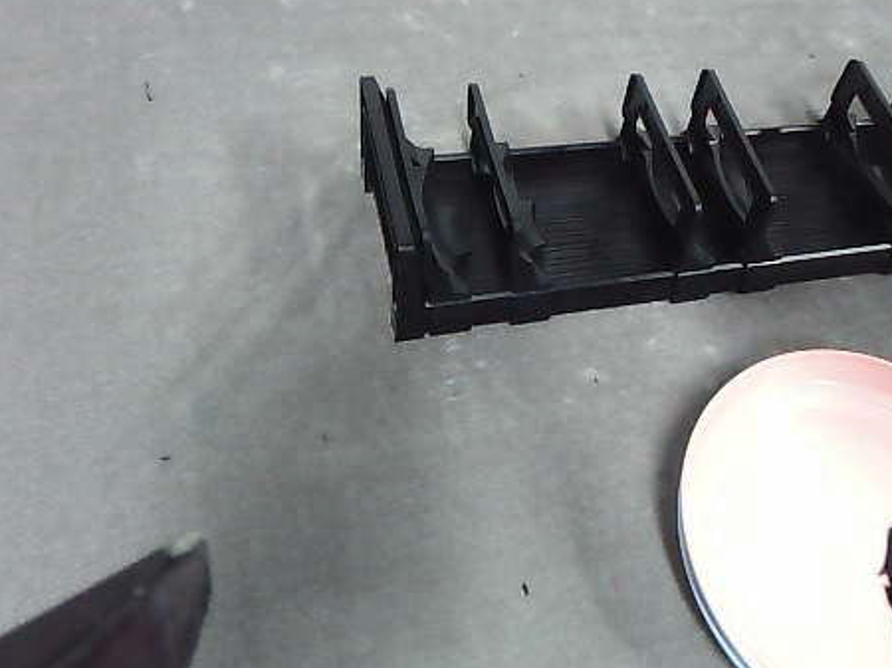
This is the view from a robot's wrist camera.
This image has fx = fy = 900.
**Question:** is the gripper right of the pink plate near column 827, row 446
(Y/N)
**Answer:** N.

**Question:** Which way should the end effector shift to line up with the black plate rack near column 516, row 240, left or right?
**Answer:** Left.

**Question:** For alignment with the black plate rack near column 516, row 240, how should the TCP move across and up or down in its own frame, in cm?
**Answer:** Left 1.9cm, down 4.4cm.

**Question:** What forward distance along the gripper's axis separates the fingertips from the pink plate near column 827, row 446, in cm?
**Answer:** ~32.0cm.

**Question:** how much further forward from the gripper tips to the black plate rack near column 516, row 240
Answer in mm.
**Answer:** ~350mm.

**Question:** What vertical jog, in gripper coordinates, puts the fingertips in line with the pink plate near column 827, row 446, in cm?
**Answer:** Down 14.8cm.

